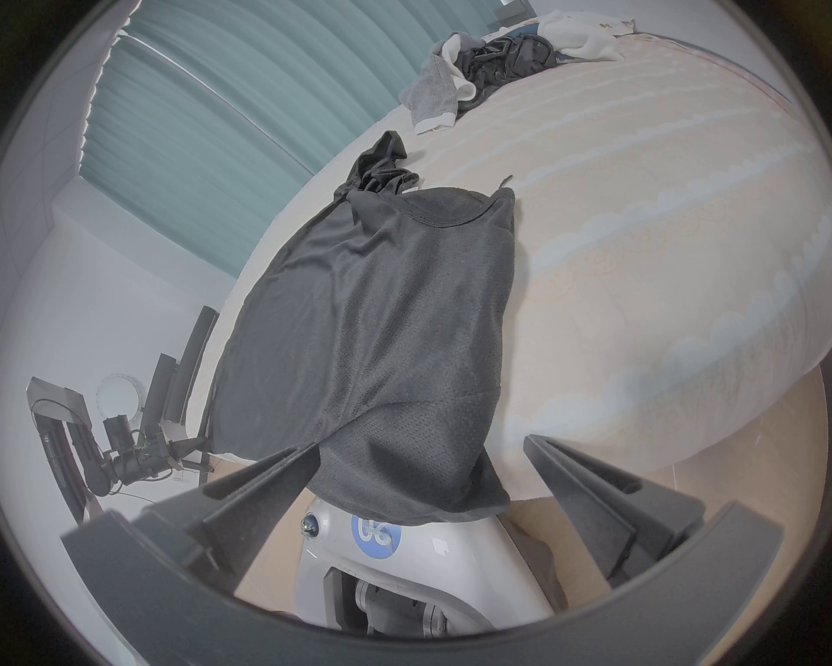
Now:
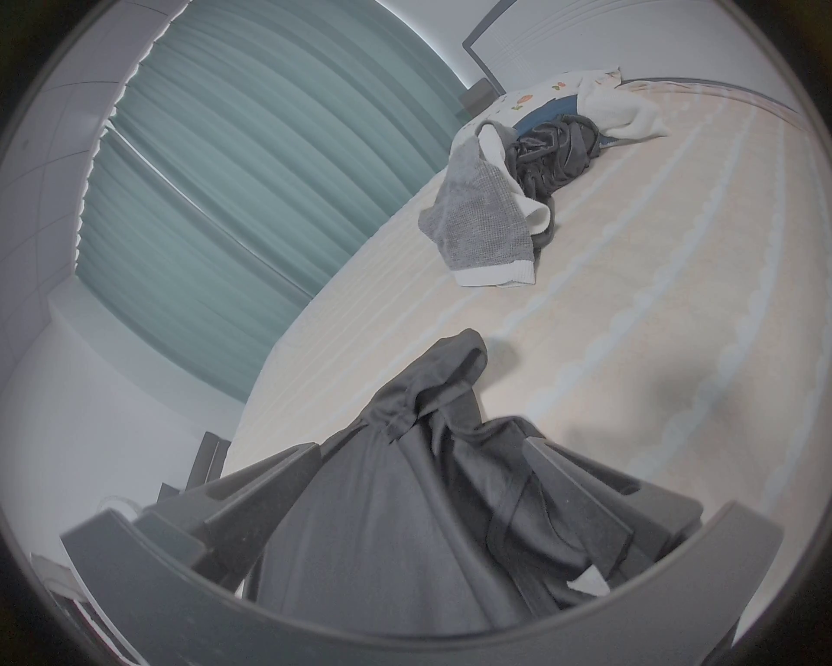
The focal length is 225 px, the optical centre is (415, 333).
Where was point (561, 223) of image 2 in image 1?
[489, 99]
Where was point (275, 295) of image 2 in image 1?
[279, 172]
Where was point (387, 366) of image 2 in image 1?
hidden
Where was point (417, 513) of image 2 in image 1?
[347, 227]
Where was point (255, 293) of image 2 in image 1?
[259, 169]
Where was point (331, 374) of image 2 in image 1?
[320, 202]
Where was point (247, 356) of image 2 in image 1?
[246, 232]
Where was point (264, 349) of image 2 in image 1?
[263, 226]
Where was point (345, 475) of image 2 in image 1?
[315, 235]
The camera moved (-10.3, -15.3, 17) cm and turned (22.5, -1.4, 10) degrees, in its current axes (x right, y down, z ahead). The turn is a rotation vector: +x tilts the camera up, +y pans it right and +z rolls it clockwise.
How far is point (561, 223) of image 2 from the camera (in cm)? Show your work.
Same point in image 1: (489, 99)
Lens distortion: too large to triangulate
Estimated depth ~ 22.6 cm
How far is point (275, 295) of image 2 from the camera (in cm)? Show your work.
Same point in image 1: (279, 172)
Lens distortion: too large to triangulate
Estimated depth ~ 153.5 cm
